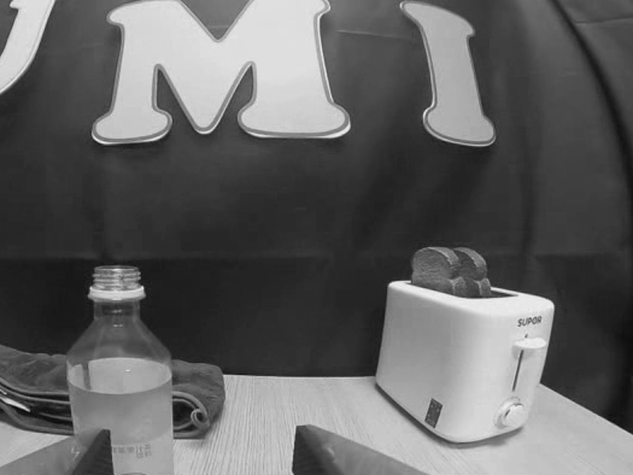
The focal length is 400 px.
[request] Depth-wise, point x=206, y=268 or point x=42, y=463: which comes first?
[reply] Point x=42, y=463, it seems.
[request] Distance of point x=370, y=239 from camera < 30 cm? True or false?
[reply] false
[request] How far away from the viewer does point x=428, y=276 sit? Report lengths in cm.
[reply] Close to 43.7 cm.
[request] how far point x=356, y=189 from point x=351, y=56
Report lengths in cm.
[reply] 24.2 cm or so.
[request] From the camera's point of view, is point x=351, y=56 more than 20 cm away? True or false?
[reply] true
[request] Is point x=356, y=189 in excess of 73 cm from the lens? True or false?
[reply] false
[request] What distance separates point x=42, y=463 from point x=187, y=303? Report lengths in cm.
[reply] Somewhere around 44.0 cm.
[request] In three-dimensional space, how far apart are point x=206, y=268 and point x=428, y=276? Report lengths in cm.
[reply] About 29.1 cm.
